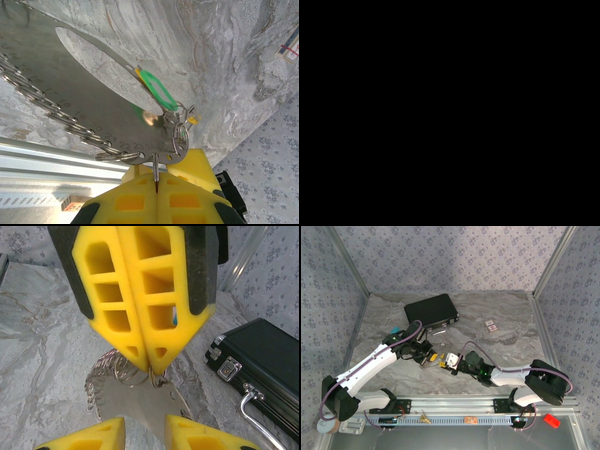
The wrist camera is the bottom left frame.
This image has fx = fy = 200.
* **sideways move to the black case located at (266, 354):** 21 centimeters to the right.
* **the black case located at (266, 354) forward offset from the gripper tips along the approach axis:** 23 centimeters.
